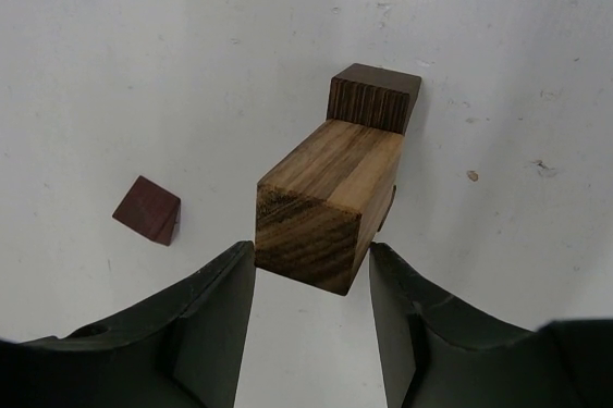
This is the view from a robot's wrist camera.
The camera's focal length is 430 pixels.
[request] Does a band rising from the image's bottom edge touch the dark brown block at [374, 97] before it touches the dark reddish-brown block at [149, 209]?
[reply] no
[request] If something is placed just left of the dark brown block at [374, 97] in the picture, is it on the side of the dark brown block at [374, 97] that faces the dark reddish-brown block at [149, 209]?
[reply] yes
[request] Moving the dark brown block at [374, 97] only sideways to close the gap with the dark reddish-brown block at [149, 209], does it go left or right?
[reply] left
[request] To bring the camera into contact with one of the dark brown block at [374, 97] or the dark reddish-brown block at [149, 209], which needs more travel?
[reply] the dark reddish-brown block
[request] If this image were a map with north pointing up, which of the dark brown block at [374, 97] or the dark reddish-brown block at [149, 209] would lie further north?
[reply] the dark brown block
